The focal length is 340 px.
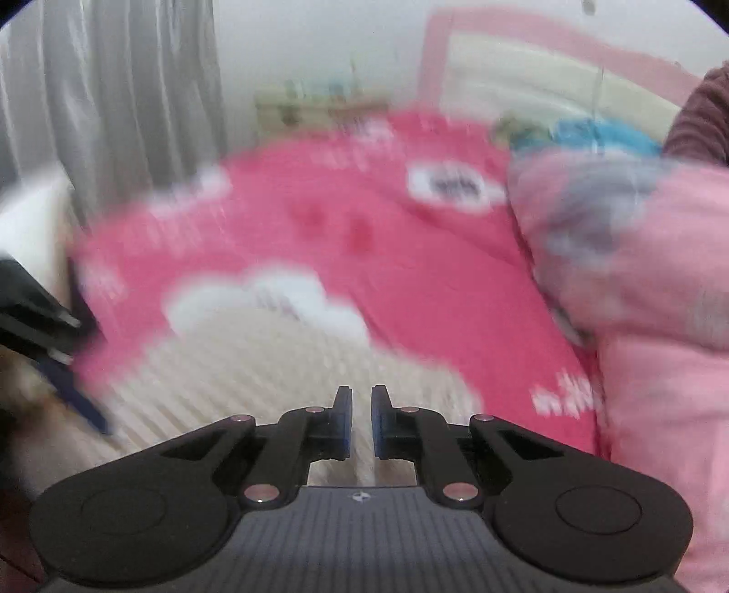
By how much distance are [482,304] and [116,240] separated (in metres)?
0.575

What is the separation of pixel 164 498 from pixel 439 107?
1.539 m

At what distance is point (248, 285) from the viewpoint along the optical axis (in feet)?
1.252

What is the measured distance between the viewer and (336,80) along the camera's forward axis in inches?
52.95

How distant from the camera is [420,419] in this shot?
0.291 ft

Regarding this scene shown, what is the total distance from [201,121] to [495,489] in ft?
5.743

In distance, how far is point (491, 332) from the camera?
35.0 cm

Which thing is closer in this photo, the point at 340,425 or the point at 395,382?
the point at 340,425

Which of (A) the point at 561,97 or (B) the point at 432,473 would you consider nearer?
(B) the point at 432,473

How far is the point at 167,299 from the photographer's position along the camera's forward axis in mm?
362

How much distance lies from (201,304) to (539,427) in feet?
1.235

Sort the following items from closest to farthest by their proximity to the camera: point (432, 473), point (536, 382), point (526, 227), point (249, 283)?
1. point (432, 473)
2. point (536, 382)
3. point (249, 283)
4. point (526, 227)

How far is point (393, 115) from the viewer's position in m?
1.133

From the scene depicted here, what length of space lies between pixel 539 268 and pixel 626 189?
0.619ft

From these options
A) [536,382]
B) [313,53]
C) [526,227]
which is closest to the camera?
[536,382]

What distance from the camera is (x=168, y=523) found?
41mm

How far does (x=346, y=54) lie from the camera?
1378 mm

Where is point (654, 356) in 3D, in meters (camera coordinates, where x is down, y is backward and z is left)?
(0.039, -0.207, -0.243)

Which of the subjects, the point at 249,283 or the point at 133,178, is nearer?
the point at 249,283

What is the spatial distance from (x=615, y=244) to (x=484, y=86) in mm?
1178

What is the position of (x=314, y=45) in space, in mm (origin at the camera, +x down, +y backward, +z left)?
(-1359, -1348, 271)

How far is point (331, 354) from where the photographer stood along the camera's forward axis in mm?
310

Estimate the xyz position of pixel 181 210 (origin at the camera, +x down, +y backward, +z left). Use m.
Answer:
(-0.179, -0.531, 0.336)
